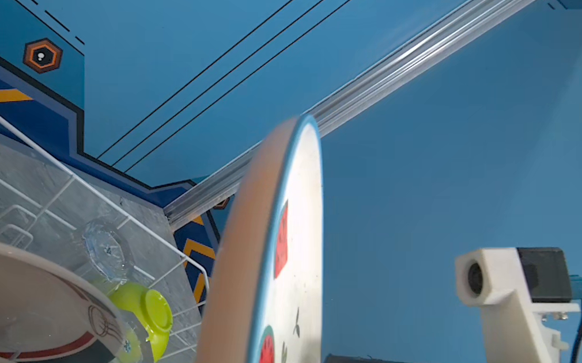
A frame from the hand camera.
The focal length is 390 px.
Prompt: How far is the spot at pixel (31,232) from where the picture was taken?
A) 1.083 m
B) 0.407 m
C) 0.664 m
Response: B) 0.407 m

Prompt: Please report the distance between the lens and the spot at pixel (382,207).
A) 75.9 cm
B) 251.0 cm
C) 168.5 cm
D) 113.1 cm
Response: A) 75.9 cm

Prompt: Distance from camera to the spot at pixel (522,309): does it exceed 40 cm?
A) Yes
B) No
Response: B) No

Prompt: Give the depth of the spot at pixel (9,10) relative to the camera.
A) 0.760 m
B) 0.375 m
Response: B) 0.375 m

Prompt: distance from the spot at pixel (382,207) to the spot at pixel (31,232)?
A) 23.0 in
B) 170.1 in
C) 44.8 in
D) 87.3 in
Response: A) 23.0 in

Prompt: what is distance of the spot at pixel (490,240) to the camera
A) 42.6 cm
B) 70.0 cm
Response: B) 70.0 cm

